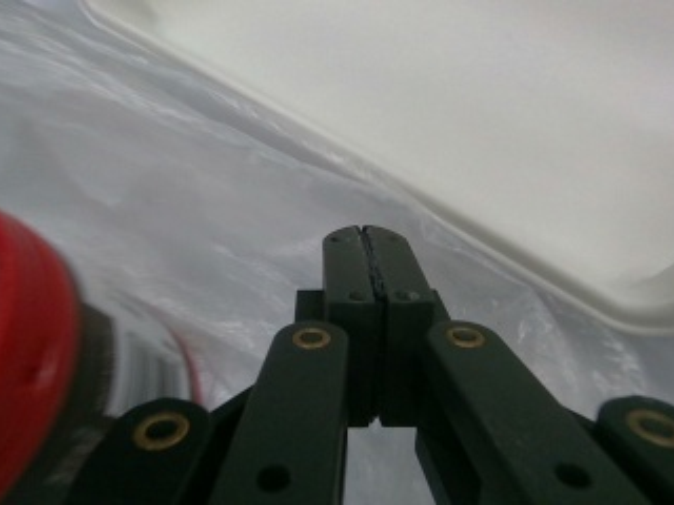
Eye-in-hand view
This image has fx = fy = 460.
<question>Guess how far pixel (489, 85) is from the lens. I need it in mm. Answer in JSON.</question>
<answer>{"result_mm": 170}</answer>
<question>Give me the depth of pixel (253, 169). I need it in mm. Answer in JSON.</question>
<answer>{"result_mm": 163}</answer>
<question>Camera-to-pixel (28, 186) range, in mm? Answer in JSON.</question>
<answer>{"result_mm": 172}</answer>
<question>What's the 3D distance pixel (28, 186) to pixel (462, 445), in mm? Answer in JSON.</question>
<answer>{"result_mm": 180}</answer>
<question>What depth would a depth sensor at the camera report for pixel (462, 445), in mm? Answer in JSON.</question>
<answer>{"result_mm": 65}</answer>
